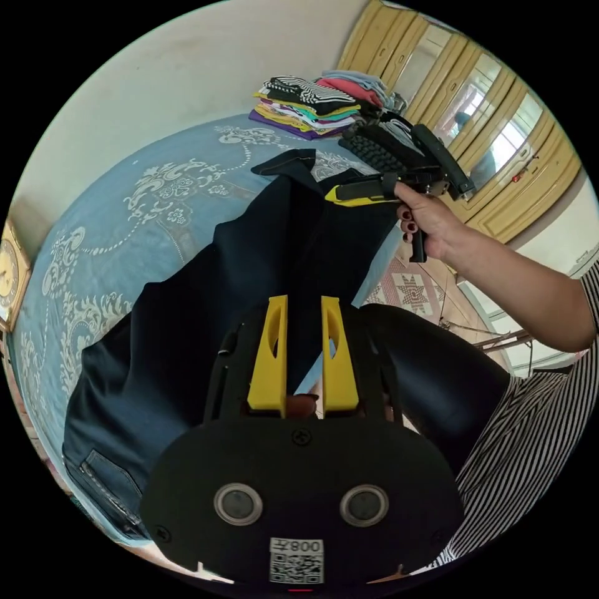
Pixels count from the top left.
The spot at pixel (x=220, y=176) or the spot at pixel (x=354, y=161): which one is nearer the camera?
spot at pixel (x=220, y=176)
Can you tell how far the spot at pixel (x=213, y=248) is from the camera in inches? No need to be exact. Just the number.
13
the depth at the spot at pixel (x=344, y=156) in inches? No need to be exact. Just the number.
25
What's the range from the camera to the spot at pixel (x=206, y=174) in inches? No need to be exact. Just the number.
17
What depth would a depth sensor at the camera report for the spot at pixel (x=457, y=298) in inches? No need to be exact. Just the number.
62
Tell me the distance from the viewpoint to the spot at pixel (x=224, y=188). Measure in inches. No need to be exact. Just the number.
17
Straight-line distance, the spot at pixel (x=213, y=248) to the spot at pixel (x=220, y=176) in inches? No need to be exact. Just the number.
13
